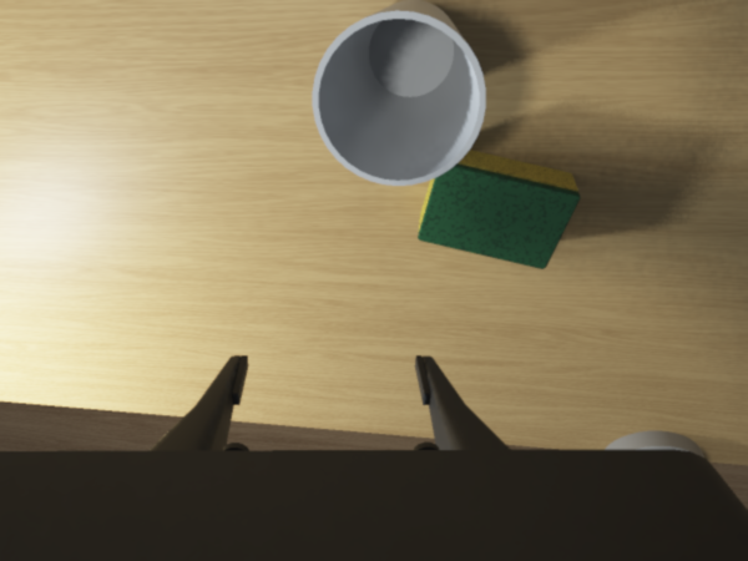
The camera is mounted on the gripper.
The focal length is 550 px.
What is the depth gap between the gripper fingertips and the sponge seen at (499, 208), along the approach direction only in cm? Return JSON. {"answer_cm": 20.7}
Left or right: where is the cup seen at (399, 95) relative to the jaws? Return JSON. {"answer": "right"}
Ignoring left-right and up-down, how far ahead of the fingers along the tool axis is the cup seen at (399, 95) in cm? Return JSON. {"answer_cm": 24.0}
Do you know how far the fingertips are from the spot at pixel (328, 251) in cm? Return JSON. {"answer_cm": 28.6}
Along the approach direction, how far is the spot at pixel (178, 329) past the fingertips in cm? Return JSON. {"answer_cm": 31.3}
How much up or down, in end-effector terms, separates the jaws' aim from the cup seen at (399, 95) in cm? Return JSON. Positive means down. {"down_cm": -3.2}
